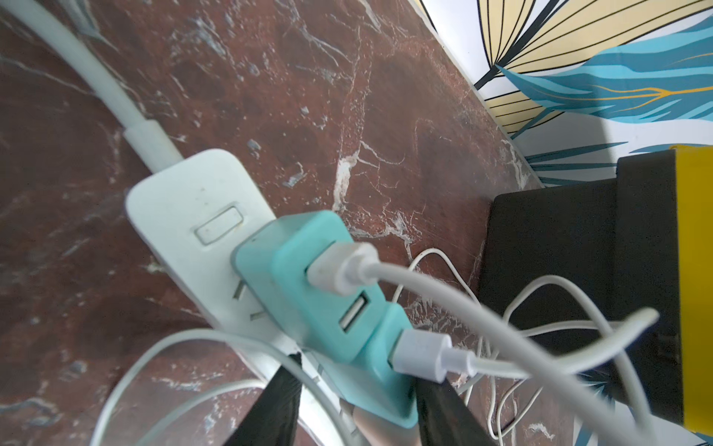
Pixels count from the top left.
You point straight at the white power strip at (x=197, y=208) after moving 5.8 cm left and 5.1 cm up.
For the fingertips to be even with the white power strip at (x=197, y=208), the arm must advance 2.2 cm.
